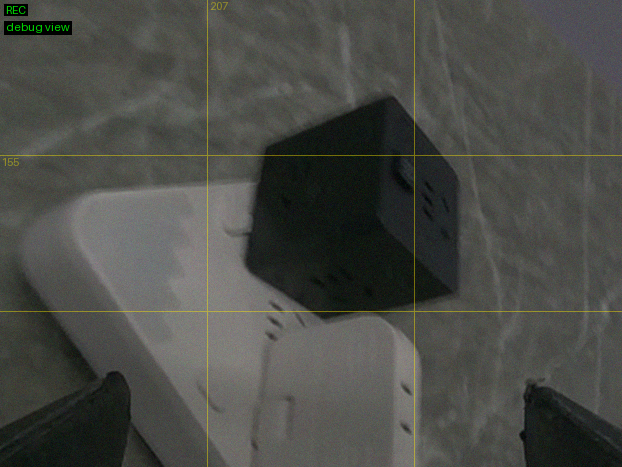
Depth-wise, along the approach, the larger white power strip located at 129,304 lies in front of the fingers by 5 centimeters.
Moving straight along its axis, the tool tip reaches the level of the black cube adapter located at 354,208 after 9 centimeters.
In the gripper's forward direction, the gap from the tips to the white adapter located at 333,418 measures 3 centimeters.
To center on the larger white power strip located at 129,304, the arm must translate left.
